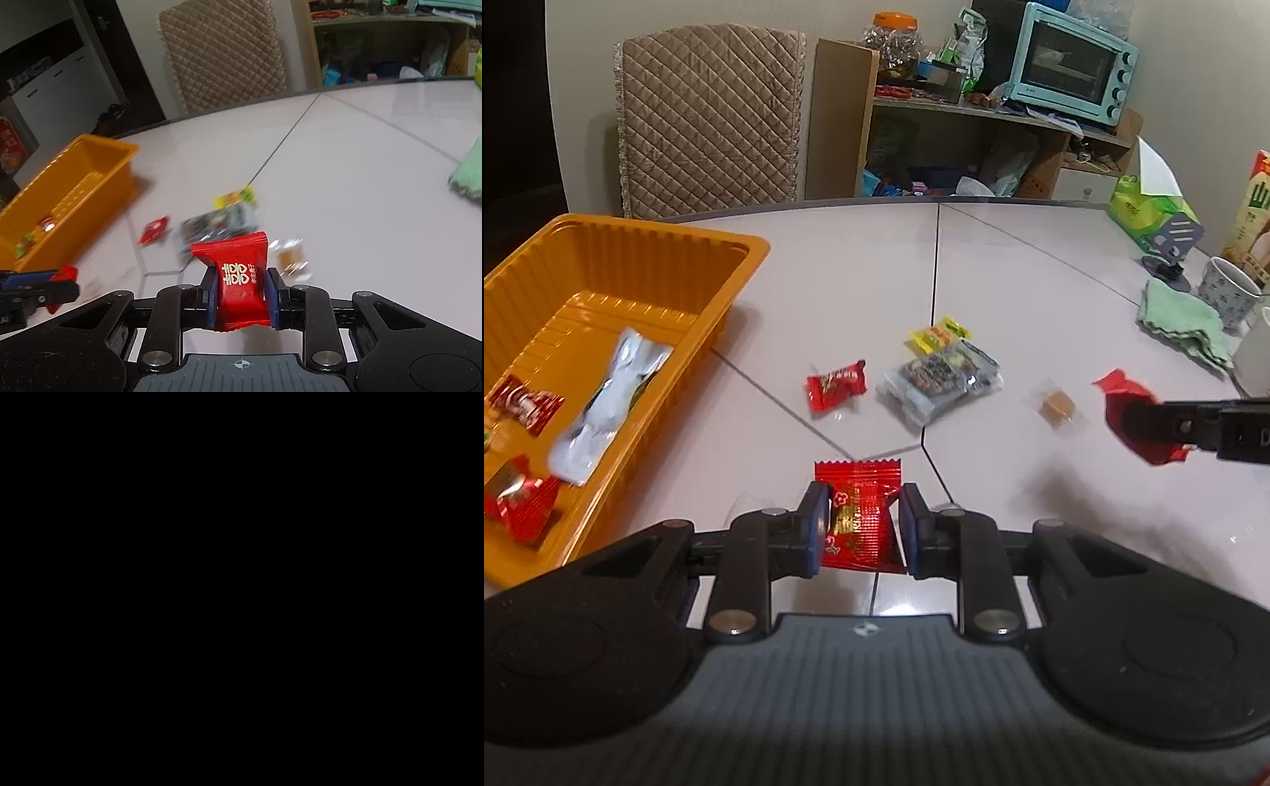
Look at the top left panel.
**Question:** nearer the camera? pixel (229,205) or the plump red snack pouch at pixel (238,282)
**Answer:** The plump red snack pouch at pixel (238,282).

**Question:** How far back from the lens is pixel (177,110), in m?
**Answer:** About 1.440 metres.

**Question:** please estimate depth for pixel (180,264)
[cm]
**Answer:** About 29.4 centimetres.

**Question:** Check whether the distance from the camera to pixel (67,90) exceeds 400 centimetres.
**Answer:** No.

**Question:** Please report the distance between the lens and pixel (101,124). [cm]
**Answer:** About 256.8 centimetres.

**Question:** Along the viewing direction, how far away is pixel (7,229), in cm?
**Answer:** About 38.0 centimetres.

